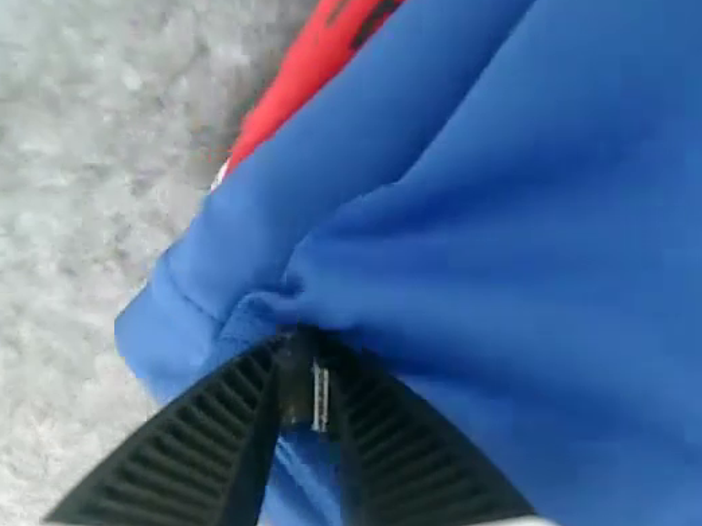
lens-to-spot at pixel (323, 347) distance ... 5.2 inches.
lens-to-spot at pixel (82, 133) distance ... 6.2 inches.
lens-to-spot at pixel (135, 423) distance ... 8.0 inches.
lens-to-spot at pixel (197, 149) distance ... 6.3 inches.
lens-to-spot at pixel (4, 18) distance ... 5.8 inches.
